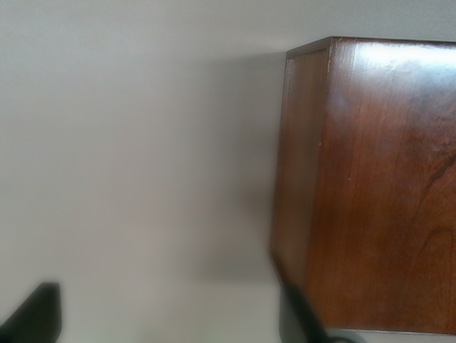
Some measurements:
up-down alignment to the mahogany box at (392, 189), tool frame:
0.4 inches up
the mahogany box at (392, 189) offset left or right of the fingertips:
9.2 inches right
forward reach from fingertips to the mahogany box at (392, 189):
10.0 inches
